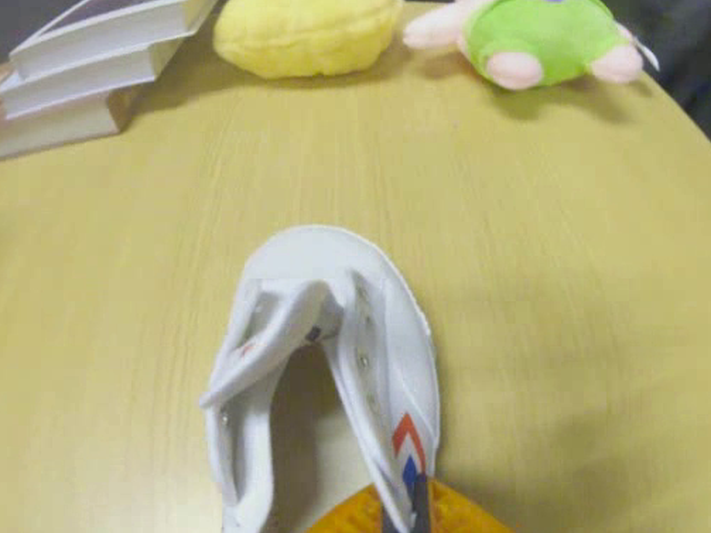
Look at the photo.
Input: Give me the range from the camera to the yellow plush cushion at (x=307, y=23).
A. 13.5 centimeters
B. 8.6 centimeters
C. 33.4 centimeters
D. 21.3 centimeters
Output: C.
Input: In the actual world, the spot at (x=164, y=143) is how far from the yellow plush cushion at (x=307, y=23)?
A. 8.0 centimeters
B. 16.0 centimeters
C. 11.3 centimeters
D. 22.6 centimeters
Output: B.
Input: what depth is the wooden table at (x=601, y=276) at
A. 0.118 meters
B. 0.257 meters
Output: B.
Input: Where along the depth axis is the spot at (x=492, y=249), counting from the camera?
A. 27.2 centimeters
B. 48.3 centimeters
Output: A.
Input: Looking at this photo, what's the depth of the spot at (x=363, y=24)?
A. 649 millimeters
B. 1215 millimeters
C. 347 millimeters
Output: C.
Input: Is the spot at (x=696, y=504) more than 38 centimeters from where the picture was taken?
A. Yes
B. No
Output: B.
